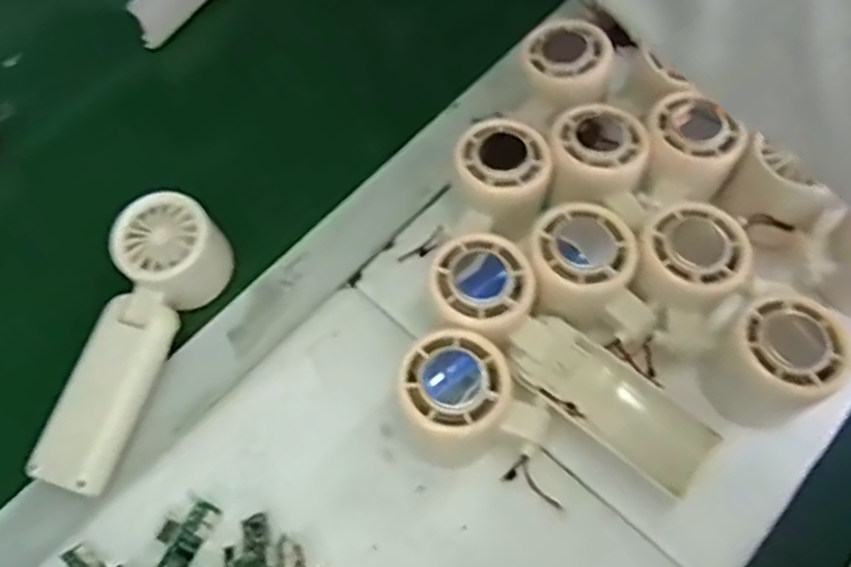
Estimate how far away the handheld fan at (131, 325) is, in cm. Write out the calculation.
Opposite edges: (191, 197), (85, 494)
Physical size ≈ 17.3 cm
Size in pixels = √((191 - 85)² + (494 - 197)²) = 315 px
Focal length ≈ 760 px
Distance = focal length × physical size / size in pixels = 760 × 17.3 / 315 = 41.7 cm
